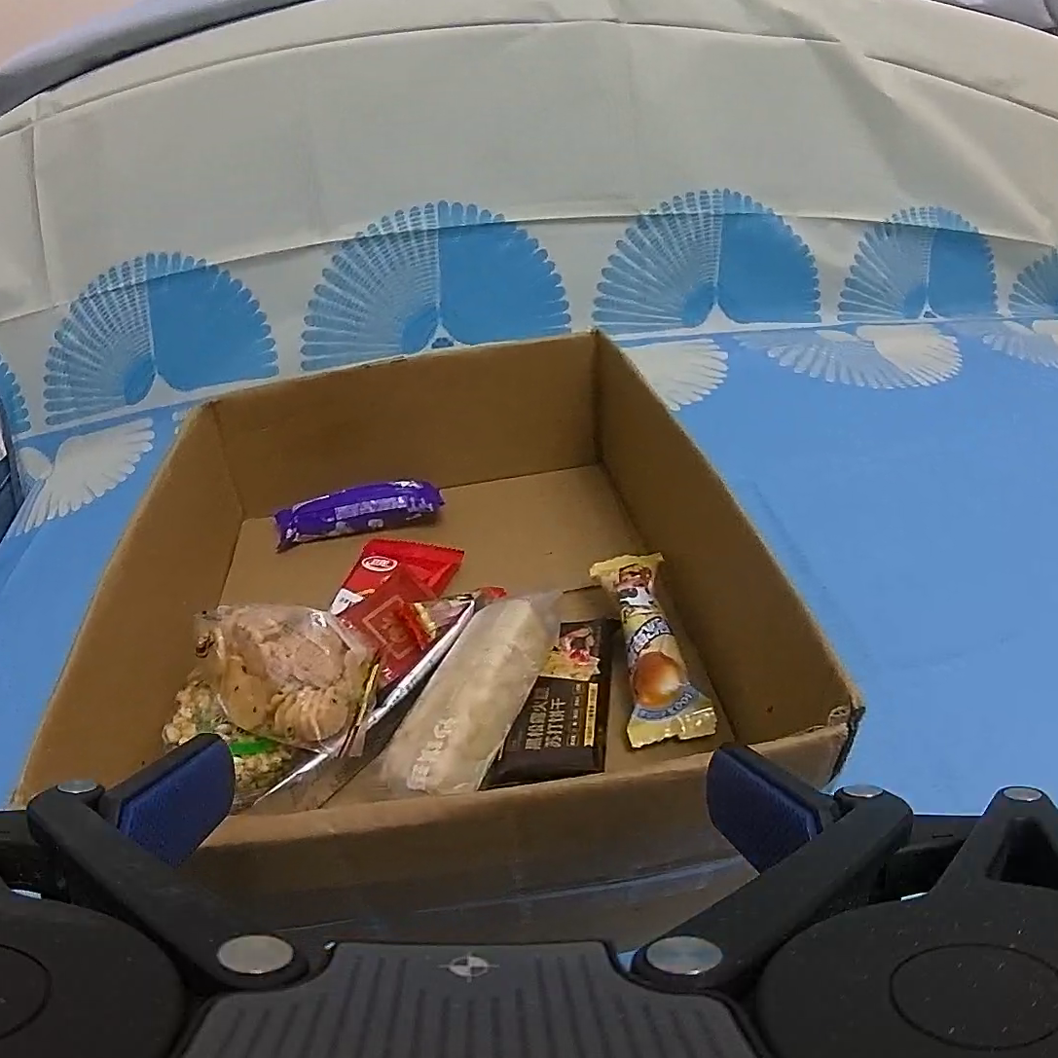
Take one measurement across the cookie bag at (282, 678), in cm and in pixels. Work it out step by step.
Physical size ≈ 6.0 cm
Opposite edges: (280, 742), (286, 606)
Size in pixels = √((286 - 280)² + (742 - 606)²) = 136 px
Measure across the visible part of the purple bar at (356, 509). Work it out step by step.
Physical size ≈ 11.4 cm
Opposite edges: (276, 526), (440, 493)
Size in pixels = √((440 - 276)² + (526 - 493)²) = 167 px
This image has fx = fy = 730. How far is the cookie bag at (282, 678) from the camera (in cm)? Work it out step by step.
Depth = focal length × physical size / size in pixels = 730 × 6.0 / 136 = 32.2 cm
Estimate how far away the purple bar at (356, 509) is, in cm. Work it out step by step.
Depth = focal length × physical size / size in pixels = 730 × 11.4 / 167 = 49.8 cm
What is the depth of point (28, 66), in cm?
53.6
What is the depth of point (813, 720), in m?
0.219
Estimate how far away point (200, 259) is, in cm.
65.4
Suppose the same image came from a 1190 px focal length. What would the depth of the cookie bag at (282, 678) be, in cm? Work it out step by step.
Depth = focal length × physical size / size in pixels = 1190 × 6.0 / 136 = 52.5 cm
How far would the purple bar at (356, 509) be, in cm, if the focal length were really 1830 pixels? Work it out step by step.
Depth = focal length × physical size / size in pixels = 1830 × 11.4 / 167 = 124.9 cm
